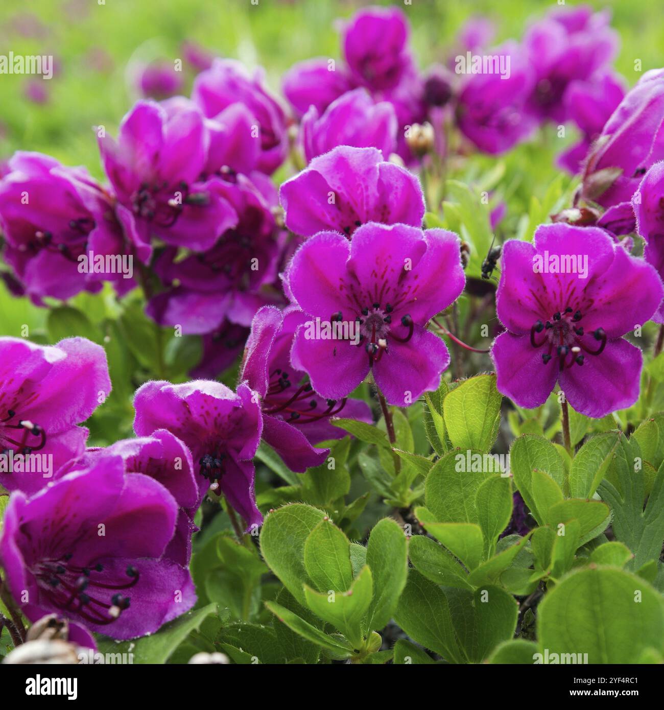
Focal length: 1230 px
The true length of the magenta petal seen at (x=61, y=389), not its pixel size, is 18 mm.
A gripper closing on the purple flower seen at (x=376, y=308) needs an opening of about 34 mm.
